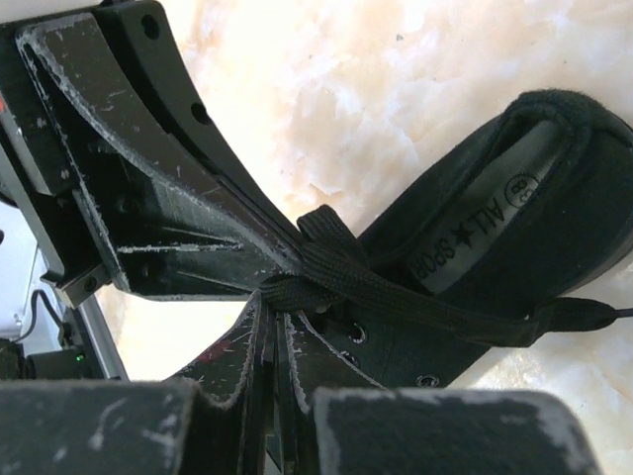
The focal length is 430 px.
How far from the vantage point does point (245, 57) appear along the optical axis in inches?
12.21

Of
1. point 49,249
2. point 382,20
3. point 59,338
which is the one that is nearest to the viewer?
point 49,249

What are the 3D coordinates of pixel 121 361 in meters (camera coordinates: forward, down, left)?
(0.465, 0.140, 0.221)

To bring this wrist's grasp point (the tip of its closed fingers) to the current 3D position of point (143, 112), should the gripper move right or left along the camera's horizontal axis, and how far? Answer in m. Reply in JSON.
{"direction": "left", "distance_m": 0.041}

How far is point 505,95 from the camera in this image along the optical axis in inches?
7.31

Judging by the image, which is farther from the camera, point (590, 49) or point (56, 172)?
point (590, 49)

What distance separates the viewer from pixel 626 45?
0.519 feet

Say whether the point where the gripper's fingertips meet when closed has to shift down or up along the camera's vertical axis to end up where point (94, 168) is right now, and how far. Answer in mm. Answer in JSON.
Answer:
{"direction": "up", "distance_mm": 45}

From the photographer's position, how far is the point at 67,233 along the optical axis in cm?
15.5

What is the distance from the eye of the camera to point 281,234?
148 mm

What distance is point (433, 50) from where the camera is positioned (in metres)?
0.208

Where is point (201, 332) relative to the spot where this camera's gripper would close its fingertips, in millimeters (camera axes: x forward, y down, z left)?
(198, 57, 81)

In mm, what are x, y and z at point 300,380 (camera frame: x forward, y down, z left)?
(75, 25, 3)

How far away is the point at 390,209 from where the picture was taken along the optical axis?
182 millimetres

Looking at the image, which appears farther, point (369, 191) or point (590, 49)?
point (369, 191)

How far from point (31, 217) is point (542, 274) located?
0.565ft

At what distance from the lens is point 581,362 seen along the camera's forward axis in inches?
6.54

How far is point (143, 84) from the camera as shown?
142 mm

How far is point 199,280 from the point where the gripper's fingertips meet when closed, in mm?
37

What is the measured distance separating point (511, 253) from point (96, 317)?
0.505m

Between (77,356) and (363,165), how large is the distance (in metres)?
0.454

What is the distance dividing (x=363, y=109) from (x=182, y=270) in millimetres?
134

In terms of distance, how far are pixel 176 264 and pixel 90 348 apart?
1.370 ft

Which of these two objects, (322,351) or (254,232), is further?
(254,232)

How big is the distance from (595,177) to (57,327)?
0.652 metres

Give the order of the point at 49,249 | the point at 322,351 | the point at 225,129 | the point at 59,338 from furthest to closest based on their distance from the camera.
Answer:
1. the point at 59,338
2. the point at 225,129
3. the point at 49,249
4. the point at 322,351

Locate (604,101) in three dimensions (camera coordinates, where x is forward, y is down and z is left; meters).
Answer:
(0.162, -0.050, -0.105)
